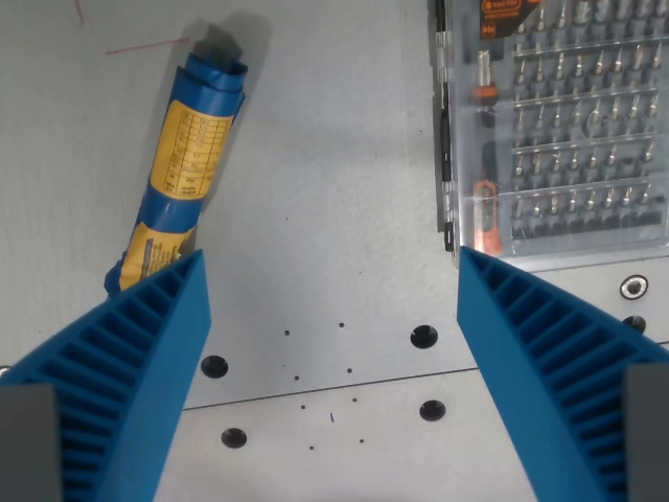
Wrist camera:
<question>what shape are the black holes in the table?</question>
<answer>round</answer>
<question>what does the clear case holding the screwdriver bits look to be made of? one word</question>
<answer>Plastic</answer>
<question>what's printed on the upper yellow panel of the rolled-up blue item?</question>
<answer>a table of small dark text</answer>
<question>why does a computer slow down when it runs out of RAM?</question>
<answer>It starts swapping data to disk, which is much slower than memory.</answer>
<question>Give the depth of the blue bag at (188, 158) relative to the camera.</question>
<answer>32.6 cm.</answer>
